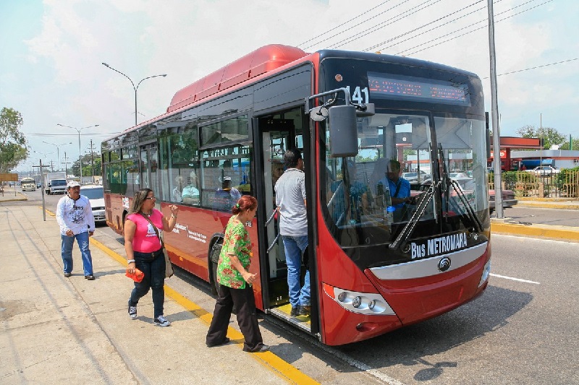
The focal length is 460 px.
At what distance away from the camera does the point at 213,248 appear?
6.31 meters

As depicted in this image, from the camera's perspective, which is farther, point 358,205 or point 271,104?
point 271,104

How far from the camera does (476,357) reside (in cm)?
436

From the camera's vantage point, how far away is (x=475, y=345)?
466cm

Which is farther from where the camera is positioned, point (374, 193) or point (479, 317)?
point (479, 317)

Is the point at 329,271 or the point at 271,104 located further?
the point at 271,104

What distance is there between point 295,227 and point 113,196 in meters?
8.51

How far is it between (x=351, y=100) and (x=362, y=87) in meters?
0.20

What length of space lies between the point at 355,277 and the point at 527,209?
18117 millimetres

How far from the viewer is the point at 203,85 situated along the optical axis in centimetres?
804

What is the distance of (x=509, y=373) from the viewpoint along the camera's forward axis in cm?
398

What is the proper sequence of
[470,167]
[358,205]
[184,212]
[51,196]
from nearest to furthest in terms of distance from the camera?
[358,205] → [470,167] → [184,212] → [51,196]

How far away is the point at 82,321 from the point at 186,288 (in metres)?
2.04

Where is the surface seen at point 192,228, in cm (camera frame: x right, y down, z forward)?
(-154, 57, 719)

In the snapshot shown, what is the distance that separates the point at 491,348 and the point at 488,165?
6.70 ft

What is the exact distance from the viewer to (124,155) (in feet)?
34.5

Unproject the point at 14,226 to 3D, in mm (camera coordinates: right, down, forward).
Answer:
(-10692, 1321, 17703)

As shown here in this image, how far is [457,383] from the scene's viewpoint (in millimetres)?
3850

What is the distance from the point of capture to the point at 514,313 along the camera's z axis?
18.3 feet

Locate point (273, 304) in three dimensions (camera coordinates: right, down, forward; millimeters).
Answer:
(-179, 1290, 5242)

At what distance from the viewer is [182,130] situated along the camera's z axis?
23.8 feet

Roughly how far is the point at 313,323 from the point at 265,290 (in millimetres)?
1002

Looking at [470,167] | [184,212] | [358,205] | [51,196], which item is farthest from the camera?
[51,196]
